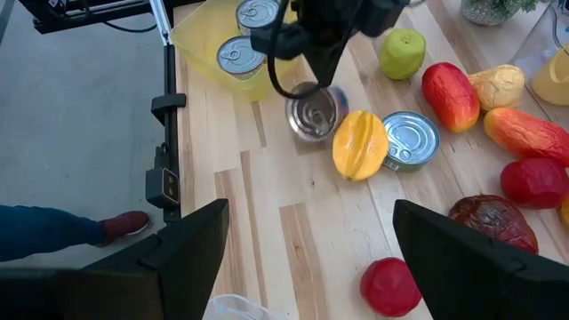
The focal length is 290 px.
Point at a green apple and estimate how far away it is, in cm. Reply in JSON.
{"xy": [402, 52], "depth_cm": 43.4}
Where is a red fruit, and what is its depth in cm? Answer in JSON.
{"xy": [534, 179], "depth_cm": 34.4}
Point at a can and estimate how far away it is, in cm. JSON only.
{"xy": [412, 130], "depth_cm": 40.9}
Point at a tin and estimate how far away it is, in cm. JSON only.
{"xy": [240, 60], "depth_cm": 49.0}
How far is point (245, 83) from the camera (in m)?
0.436
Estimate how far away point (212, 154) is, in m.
0.457
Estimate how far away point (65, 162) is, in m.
1.474
